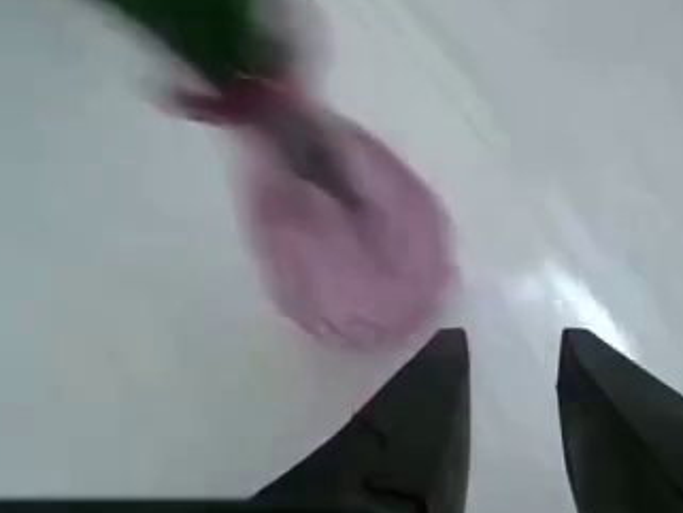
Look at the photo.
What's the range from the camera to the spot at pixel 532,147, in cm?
It's about 27.7 cm away.
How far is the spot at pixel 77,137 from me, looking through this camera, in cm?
Maybe 33.1 cm.
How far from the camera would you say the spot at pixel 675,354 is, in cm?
I'd estimate 23.8 cm.
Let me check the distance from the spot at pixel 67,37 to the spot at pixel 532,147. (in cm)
Just about 23.0 cm.
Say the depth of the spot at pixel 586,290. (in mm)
253 mm, roughly.
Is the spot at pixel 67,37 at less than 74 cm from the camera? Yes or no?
yes
